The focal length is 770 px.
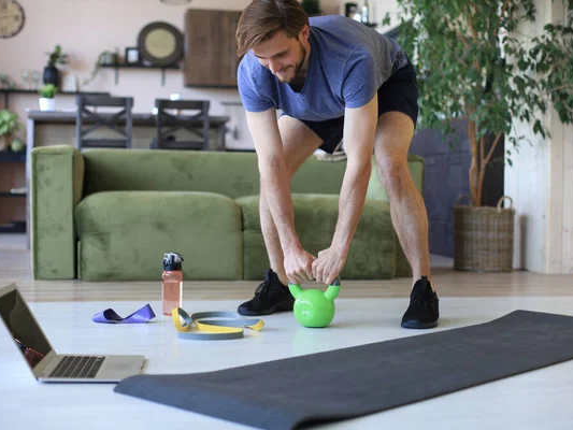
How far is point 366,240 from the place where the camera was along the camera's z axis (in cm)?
387

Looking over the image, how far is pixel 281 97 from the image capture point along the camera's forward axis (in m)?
2.20

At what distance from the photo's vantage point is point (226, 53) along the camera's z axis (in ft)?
28.1

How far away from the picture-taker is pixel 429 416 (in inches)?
52.1

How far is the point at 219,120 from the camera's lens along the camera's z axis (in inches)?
252

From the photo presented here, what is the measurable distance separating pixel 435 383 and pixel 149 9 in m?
7.99

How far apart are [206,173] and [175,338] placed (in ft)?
7.41

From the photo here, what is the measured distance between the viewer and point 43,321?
2.31 meters

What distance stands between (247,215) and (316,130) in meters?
1.34

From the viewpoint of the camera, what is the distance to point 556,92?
420 cm

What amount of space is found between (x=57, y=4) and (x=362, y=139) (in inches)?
295

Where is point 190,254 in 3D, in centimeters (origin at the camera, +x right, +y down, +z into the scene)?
(-46, 19, 371)

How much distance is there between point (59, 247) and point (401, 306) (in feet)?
5.81

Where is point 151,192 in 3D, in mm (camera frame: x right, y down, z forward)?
(-663, -108, 3778)

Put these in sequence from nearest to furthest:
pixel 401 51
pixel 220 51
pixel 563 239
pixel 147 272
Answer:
pixel 401 51 < pixel 147 272 < pixel 563 239 < pixel 220 51

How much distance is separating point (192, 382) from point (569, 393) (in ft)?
2.42

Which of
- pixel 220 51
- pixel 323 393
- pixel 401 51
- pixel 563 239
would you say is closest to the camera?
pixel 323 393

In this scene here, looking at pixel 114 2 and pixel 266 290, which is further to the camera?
pixel 114 2

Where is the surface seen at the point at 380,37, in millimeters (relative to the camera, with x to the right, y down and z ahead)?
(279, -530, 2288)

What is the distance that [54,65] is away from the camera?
8.51m

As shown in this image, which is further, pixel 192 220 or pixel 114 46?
pixel 114 46

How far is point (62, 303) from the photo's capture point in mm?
2766

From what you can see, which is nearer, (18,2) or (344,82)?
(344,82)
